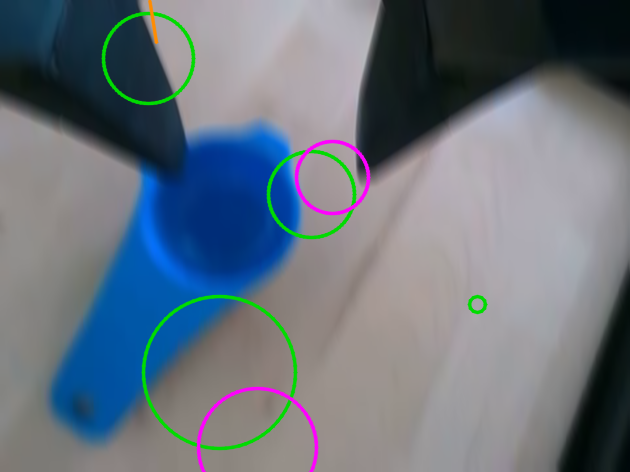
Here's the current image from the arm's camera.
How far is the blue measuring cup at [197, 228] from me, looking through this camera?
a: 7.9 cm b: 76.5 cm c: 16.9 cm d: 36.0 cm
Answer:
c
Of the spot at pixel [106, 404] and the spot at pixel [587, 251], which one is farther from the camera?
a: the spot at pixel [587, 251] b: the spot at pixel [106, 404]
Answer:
a
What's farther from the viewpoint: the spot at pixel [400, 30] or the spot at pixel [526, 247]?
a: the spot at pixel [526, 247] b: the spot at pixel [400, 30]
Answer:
a
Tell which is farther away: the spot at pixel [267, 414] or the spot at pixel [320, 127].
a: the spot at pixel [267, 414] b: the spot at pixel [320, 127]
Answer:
b
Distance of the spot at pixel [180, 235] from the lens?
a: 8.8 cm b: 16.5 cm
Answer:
b
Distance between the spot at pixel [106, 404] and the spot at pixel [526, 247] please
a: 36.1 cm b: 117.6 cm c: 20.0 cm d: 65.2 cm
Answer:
c
